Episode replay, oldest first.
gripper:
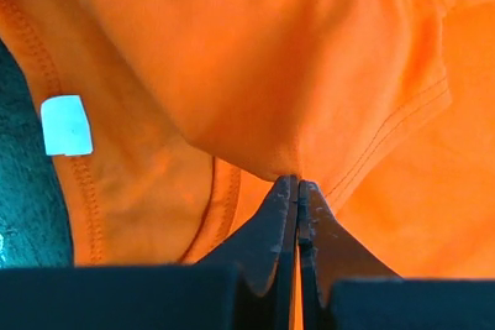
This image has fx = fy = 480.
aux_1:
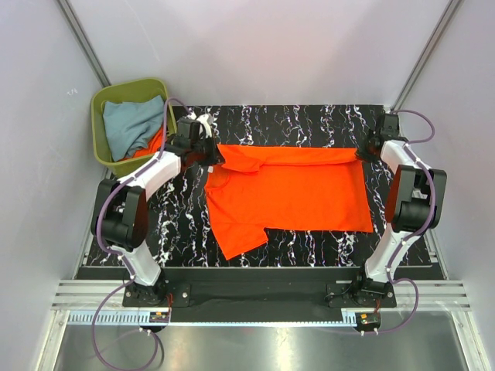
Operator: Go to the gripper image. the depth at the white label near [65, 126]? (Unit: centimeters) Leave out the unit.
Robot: 20.9
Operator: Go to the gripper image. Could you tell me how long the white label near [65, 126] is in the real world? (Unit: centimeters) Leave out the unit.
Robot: 2.7
